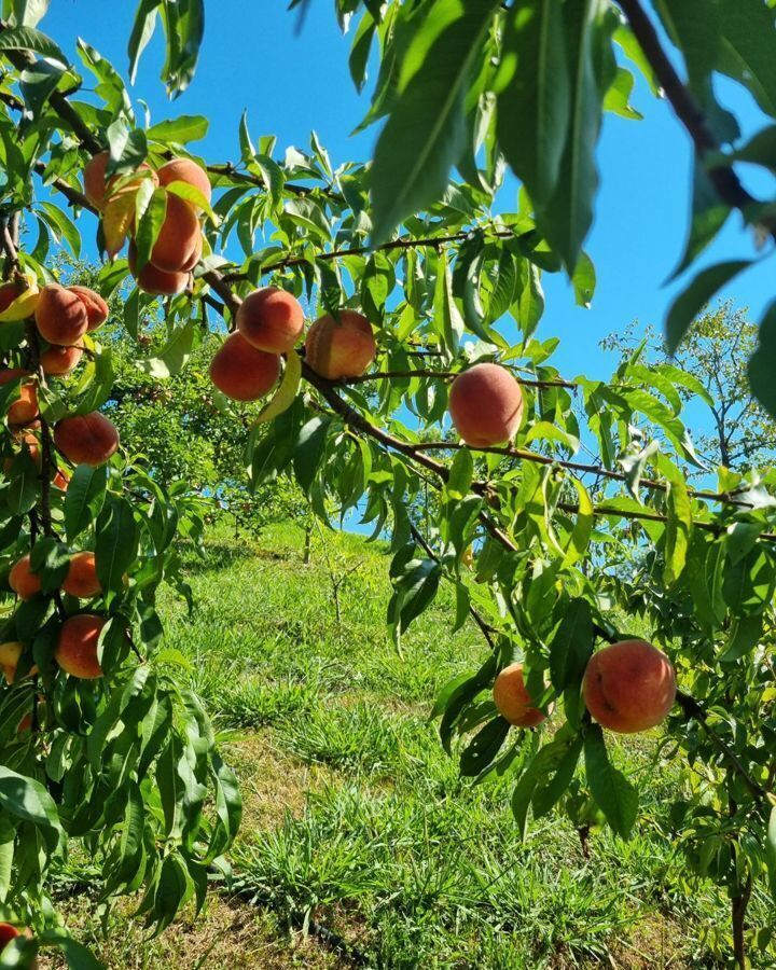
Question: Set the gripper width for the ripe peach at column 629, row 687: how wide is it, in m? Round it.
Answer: 0.08 m

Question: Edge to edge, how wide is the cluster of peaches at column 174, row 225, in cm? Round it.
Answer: 12 cm

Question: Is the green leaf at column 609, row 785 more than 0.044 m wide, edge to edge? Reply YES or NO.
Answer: NO

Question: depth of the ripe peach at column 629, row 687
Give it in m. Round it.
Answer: 0.84 m

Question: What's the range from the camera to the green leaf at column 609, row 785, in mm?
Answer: 782 mm

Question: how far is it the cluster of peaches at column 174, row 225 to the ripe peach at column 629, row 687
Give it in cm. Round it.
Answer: 52 cm

